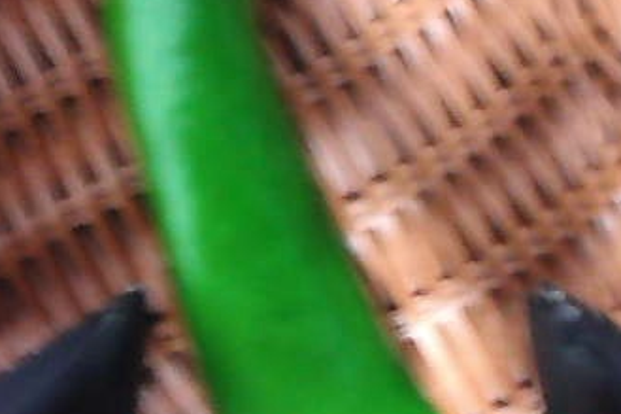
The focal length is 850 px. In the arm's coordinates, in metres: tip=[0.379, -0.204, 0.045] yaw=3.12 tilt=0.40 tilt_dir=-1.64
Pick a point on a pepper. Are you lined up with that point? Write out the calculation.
Pepper: pixel (231, 199)
Spot straight below the gripper: (347, 347)
Offset right in the image: about -0.015 m
Offset up in the image: about 0.022 m
Image right, in the arm's axes = (cos(yaw), sin(yaw)) = (cos(3.12), sin(3.12)) = (-1.000, 0.022)
Image up, in the arm's axes = (-sin(yaw), cos(yaw)) = (-0.022, -1.000)
Move = offset right * image right + offset up * image up = -0.015 * (-1.000, 0.022) + 0.022 * (-0.022, -1.000) = (0.015, -0.022) m
Goal = tip + move = (0.379, -0.204) + (0.015, -0.022) = (0.394, -0.226) m
Distance to move = sqrt(0.015^2 + (-0.022)^2) = 0.027 m
Lined up (within 0.02 m)? 0.027 >= 0.02, so no
